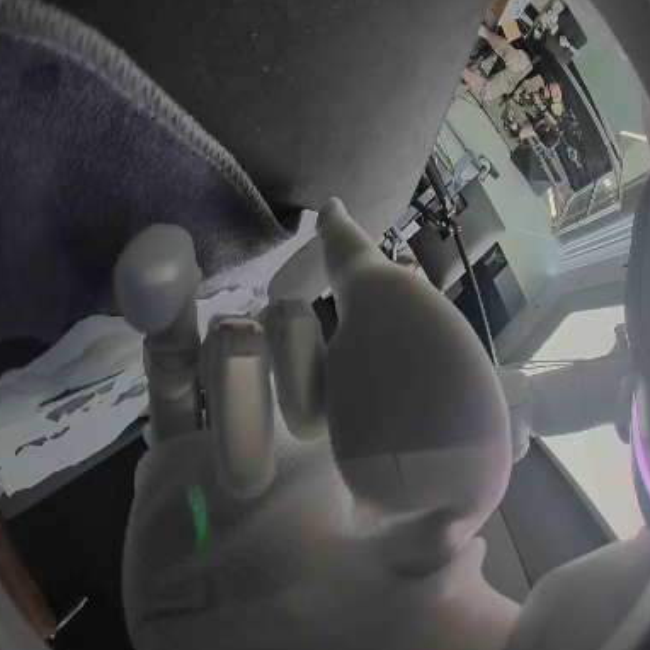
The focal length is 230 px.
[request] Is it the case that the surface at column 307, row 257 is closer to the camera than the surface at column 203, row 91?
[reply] no
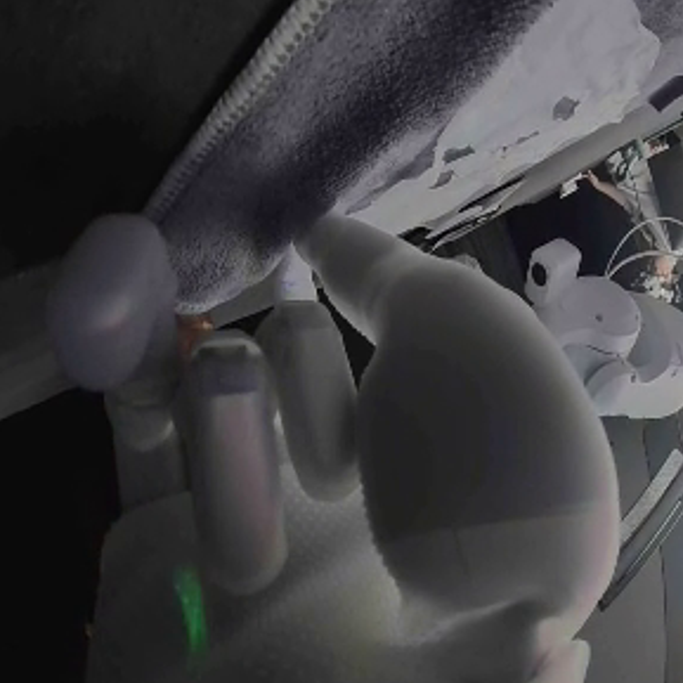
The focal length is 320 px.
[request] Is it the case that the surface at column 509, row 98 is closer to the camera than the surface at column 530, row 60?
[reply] no
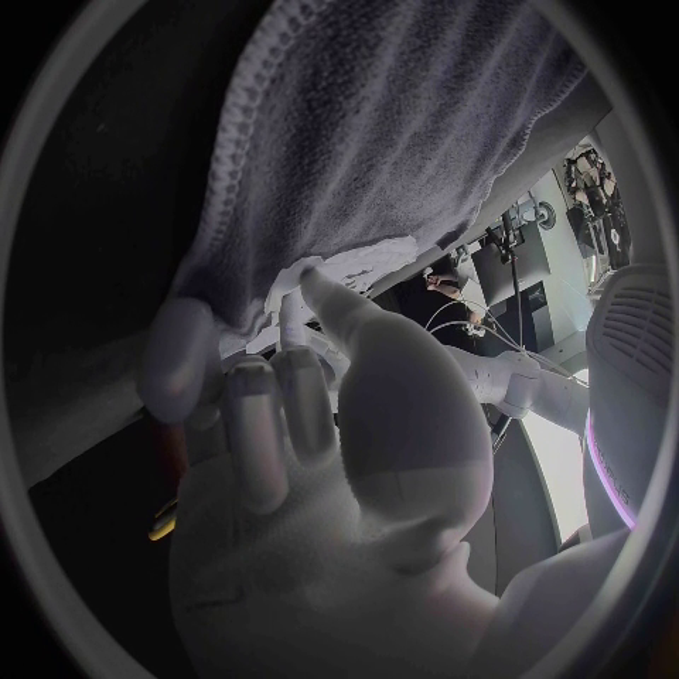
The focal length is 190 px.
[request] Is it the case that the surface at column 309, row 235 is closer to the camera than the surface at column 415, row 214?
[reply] yes
